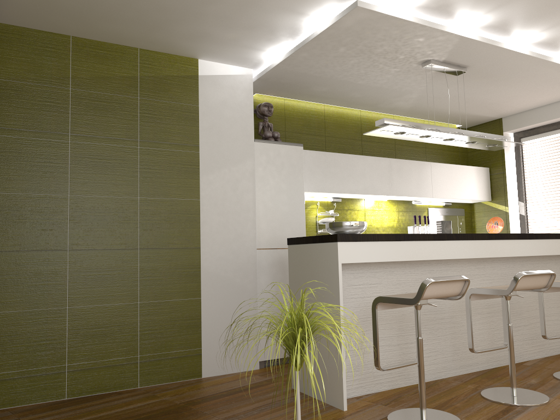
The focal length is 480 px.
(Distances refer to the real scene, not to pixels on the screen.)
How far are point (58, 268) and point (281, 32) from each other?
2475 millimetres

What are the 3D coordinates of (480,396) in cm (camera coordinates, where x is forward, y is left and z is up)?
(333, -137, -128)

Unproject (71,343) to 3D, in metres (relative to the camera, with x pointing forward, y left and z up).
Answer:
(3.58, 1.54, -0.98)

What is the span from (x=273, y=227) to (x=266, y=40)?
165cm

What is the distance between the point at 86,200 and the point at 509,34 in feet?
12.0

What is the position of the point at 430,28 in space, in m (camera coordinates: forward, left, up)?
(3.64, -1.13, 1.36)

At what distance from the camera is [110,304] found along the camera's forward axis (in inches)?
147

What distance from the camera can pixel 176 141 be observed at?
4.13m

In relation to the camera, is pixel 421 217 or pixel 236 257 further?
pixel 421 217

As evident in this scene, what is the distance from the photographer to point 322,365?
10.9 ft

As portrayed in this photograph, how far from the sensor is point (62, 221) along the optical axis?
3630 mm

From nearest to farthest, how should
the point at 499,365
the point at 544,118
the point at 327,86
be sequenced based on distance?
the point at 499,365 → the point at 327,86 → the point at 544,118

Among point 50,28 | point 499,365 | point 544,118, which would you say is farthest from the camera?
point 544,118

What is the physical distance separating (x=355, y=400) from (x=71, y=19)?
3.38 m

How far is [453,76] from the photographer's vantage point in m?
4.65

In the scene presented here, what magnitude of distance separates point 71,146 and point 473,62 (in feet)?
11.4

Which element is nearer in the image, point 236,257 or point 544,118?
point 236,257

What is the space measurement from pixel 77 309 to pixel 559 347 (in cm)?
431

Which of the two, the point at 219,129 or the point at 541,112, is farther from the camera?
the point at 541,112

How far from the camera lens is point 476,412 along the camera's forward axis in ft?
9.89

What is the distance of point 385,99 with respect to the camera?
531cm

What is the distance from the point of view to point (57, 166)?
3.65 meters

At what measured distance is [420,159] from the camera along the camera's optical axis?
618 centimetres
